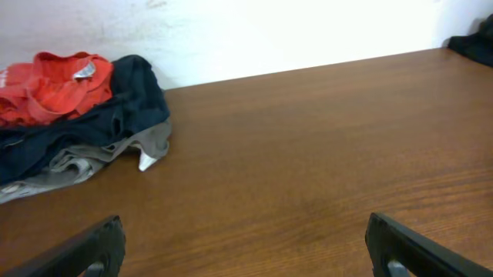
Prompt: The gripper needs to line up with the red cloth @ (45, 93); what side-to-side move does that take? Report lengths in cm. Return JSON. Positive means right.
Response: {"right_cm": -27.8}

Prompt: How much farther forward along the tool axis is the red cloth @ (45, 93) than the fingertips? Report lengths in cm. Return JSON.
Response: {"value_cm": 26.1}

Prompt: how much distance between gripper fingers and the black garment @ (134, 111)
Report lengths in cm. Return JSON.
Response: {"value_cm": 30.8}

